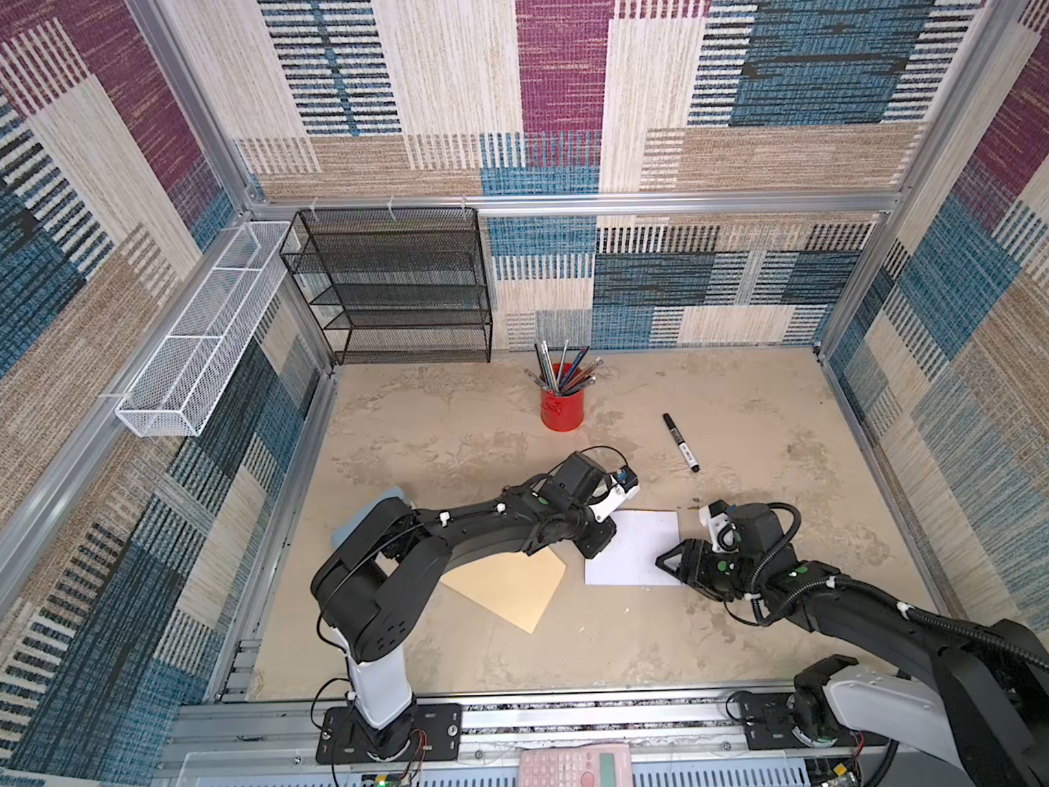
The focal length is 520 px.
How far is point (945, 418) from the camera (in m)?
0.89
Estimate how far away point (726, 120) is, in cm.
85.7
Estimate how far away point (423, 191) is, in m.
0.95
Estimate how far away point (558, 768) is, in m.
0.71
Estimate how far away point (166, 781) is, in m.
0.73
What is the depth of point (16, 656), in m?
0.54
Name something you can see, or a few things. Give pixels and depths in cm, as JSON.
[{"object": "pink calculator", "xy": [570, 772], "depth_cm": 70.7}, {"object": "red pen cup", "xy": [561, 411], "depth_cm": 103.6}, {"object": "black wire shelf rack", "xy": [381, 285], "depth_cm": 110.5}]
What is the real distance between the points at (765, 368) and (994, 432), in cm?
46.8
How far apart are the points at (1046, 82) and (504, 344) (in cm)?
99.2
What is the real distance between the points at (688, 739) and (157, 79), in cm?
121.7
